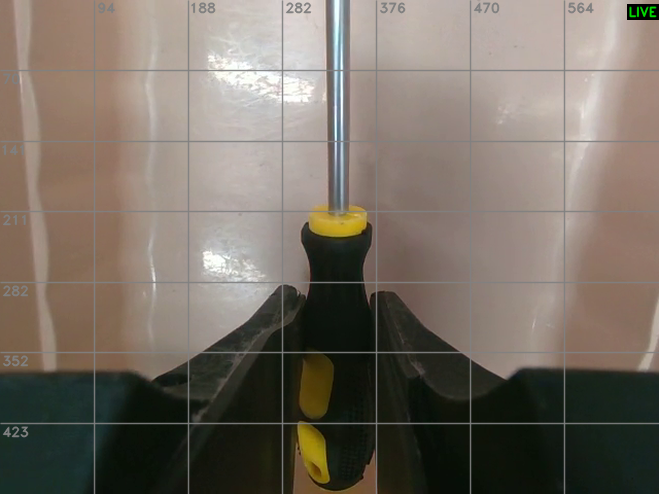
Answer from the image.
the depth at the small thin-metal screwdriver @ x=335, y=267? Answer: I'd say 12.1 centimetres.
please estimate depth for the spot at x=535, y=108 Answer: It's about 14.5 centimetres away.
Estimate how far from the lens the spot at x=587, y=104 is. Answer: Somewhere near 14.5 centimetres.
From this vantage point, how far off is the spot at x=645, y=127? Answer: Looks like 14.2 centimetres.
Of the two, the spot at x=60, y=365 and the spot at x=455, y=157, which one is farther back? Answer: The spot at x=60, y=365 is deeper.
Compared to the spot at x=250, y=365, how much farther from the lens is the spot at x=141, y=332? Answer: Approximately 9.0 centimetres.
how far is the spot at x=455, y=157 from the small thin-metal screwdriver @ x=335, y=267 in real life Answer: I get 6.2 centimetres.
